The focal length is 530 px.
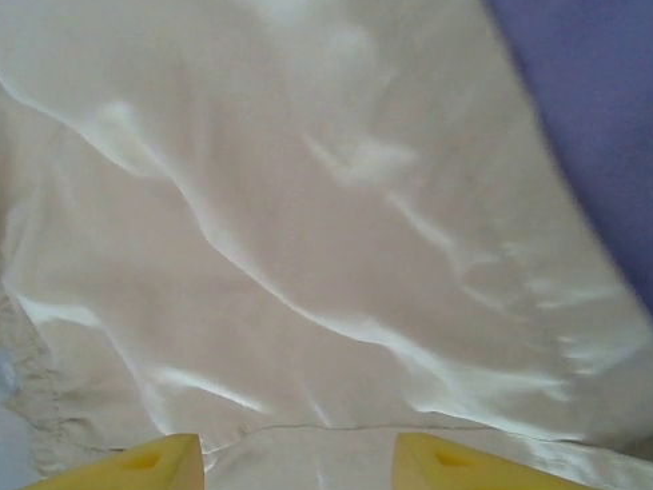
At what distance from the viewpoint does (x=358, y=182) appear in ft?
0.616

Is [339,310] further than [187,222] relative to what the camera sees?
No

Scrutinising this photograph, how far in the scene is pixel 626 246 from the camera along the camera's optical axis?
0.135 m

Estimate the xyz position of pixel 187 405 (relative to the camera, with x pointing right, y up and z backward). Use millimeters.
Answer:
(-77, -89, -283)

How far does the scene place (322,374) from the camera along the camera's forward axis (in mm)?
229

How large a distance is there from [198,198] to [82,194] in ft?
0.342

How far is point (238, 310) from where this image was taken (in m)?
0.248

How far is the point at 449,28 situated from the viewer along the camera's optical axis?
14.8 cm

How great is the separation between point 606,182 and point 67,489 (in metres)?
0.131

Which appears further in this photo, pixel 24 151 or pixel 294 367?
pixel 24 151

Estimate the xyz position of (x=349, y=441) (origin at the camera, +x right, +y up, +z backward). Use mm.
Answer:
(10, -87, -232)

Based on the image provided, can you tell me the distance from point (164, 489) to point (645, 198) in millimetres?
123

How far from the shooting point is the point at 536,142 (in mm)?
140

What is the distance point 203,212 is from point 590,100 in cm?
15.9

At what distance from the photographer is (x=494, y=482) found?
0.235 ft

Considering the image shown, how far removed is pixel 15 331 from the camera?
380 mm

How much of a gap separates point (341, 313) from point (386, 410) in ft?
0.155

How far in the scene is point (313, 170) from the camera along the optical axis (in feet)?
0.661

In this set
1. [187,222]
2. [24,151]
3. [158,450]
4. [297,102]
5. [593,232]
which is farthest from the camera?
[24,151]

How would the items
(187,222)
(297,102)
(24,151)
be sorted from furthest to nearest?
(24,151)
(187,222)
(297,102)

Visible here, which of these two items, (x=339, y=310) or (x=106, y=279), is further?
(x=106, y=279)

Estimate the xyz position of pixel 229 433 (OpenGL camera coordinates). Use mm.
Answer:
(-53, -102, -277)

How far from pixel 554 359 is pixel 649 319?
0.026 m
